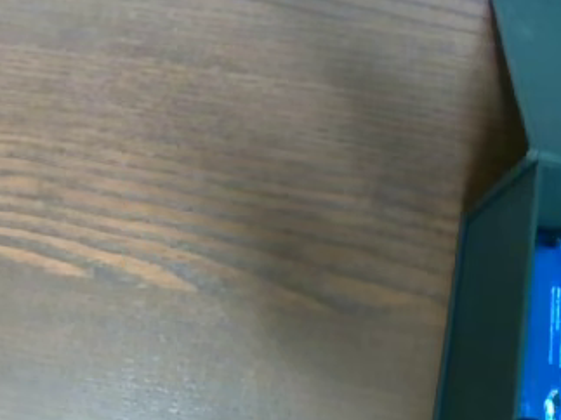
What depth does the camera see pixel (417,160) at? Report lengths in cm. 34.5 centimetres
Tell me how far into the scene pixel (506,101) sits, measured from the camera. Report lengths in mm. 363 millimetres
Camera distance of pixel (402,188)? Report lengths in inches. 13.3 inches
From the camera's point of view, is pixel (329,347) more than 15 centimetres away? yes
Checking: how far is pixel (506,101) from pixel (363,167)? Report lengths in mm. 101 millimetres
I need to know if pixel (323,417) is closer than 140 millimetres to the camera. no
